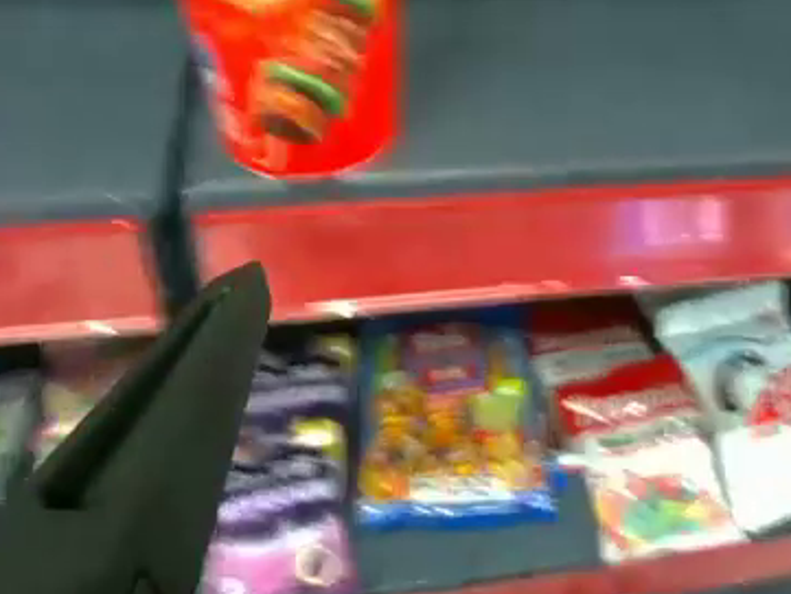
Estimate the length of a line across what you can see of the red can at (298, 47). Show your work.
Real size ≈ 6.0 cm
Edges: (204, 47), (399, 47)
Size in pixels = 399 - 204 = 195 px
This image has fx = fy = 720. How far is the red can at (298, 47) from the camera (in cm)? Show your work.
Depth = focal length * real size / size in pixels = 720 * 6.0 / 195 = 22.2 cm
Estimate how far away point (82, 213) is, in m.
0.229
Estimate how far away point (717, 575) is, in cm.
61.9
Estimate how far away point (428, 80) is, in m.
0.294
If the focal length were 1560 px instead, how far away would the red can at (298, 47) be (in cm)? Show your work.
Depth = focal length * real size / size in pixels = 1560 * 6.0 / 195 = 48.0 cm
